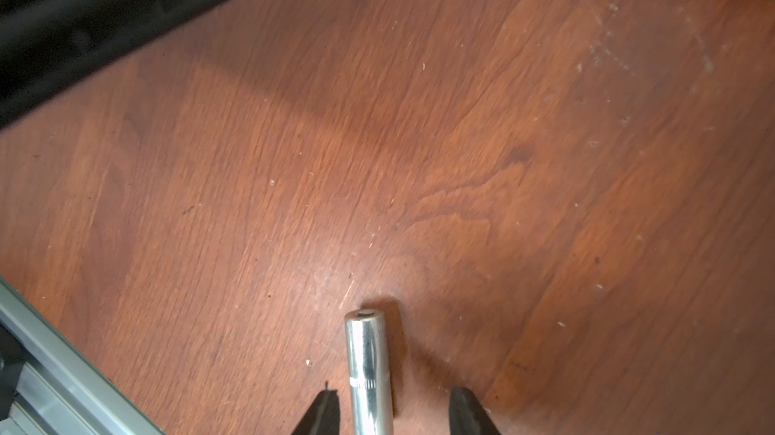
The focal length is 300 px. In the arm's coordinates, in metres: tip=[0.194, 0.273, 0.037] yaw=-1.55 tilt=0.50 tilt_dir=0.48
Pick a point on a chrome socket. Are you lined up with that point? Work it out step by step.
Chrome socket: pixel (369, 377)
Going straight down, the gripper lands at: (416, 366)
Offset right in the image ≈ -0.016 m
Offset up in the image ≈ -0.001 m
Image right, in the arm's axes = (cos(yaw), sin(yaw)) = (cos(-1.55), sin(-1.55)) = (0.021, -1.000)
Image up, in the arm's axes = (-sin(yaw), cos(yaw)) = (1.000, 0.021)
Move = offset right × image right + offset up × image up = -0.016 × (0.021, -1.000) + (-0.001) × (1.000, 0.021) = (-0.001, 0.016) m
New position = tip + move = (0.194, 0.273) + (-0.001, 0.016) = (0.193, 0.289) m
Distance to move = √((-0.001)² + 0.016²) = 0.016 m
Lined up (within 0.02 m)? 0.016 < 0.02, so yes
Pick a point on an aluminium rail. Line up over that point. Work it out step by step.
Aluminium rail: pixel (78, 415)
Going straight down, the gripper lands at: (416, 366)
Offset right in the image ≈ -0.217 m
Offset up in the image ≈ -0.057 m
Image right, in the arm's axes = (cos(yaw), sin(yaw)) = (cos(-1.55), sin(-1.55)) = (0.021, -1.000)
Image up, in the arm's axes = (-sin(yaw), cos(yaw)) = (1.000, 0.021)
Move = offset right × image right + offset up × image up = -0.217 × (0.021, -1.000) + (-0.057) × (1.000, 0.021) = (-0.062, 0.216) m
New position = tip + move = (0.194, 0.273) + (-0.062, 0.216) = (0.132, 0.489) m
Distance to move = √((-0.062)² + 0.216²) = 0.225 m
Lined up before the move (within 0.02 m)? 0.225 ≥ 0.02, so no
